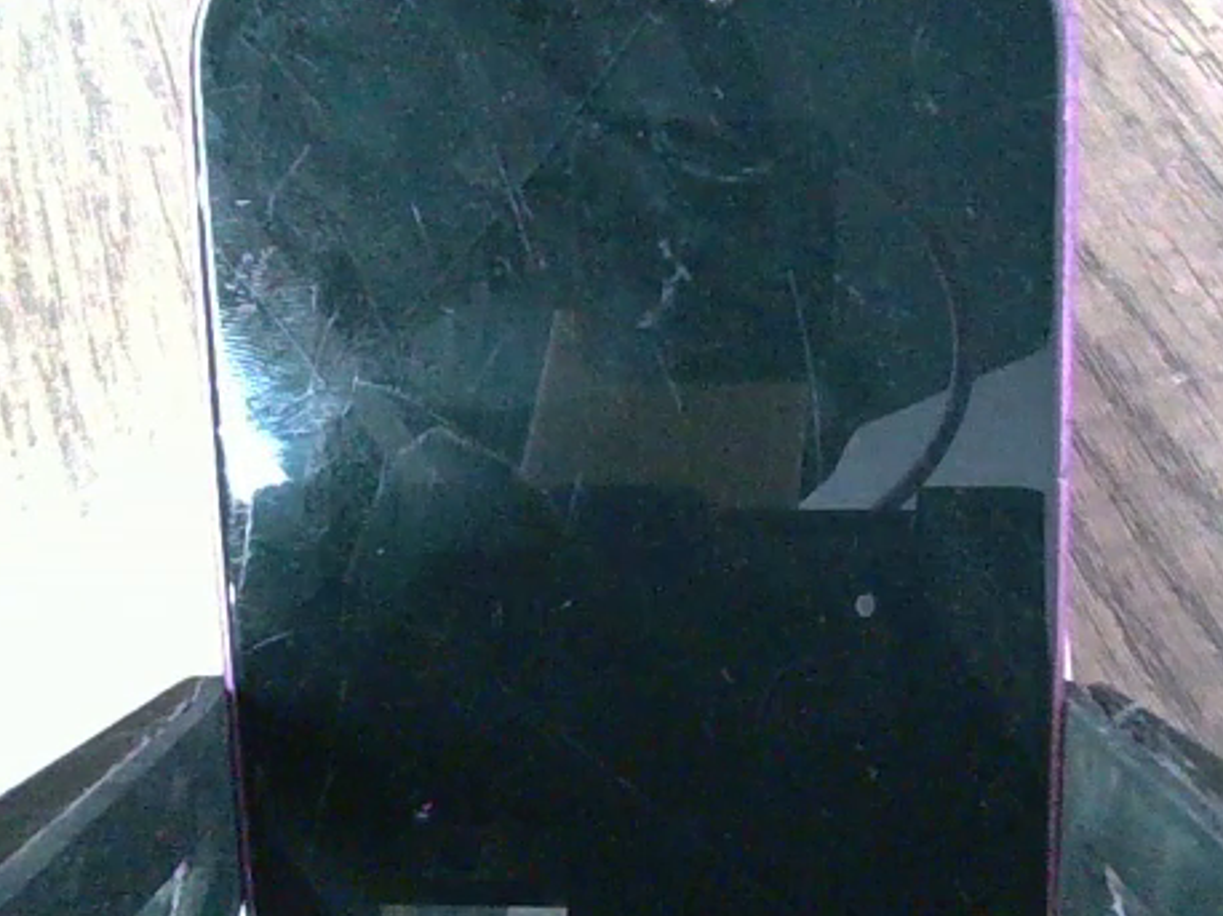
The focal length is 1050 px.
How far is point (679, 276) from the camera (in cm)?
8.4
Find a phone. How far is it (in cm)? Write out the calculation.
Location: (639, 222)
Endpoints: (219, 453), (1063, 447)
Apparent size = sqrt((1063 - 219)^2 + (453 - 447)^2) = 844 px
Actual size: about 7.0 cm
Depth = focal length * actual size / apparent size = 1050 * 7.0 / 844 = 8.7 cm
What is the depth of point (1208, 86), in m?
0.17
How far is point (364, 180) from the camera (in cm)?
8.5
